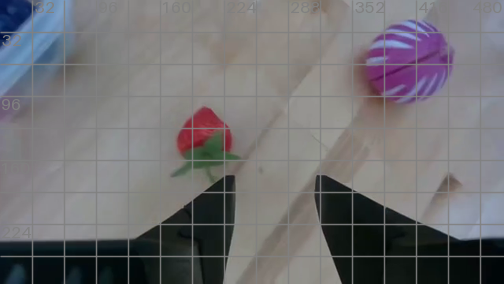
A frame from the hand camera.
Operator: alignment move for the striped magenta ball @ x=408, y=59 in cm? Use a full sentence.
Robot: The horizontal and vertical correction to target the striped magenta ball @ x=408, y=59 is 8.6 cm to the right and 5.1 cm up.
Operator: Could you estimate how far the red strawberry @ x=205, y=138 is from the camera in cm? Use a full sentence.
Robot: Relative to the camera, the red strawberry @ x=205, y=138 sits at a depth of 13.9 cm.
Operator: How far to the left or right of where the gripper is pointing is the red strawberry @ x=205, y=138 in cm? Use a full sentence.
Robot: The sideways correction needed to align the end effector with the red strawberry @ x=205, y=138 is 3.7 cm to the left.
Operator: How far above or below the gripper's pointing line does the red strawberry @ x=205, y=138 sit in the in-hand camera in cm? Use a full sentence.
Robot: The up/down offset of the red strawberry @ x=205, y=138 from the tool axis, in the tool frame, is 1.1 cm up.
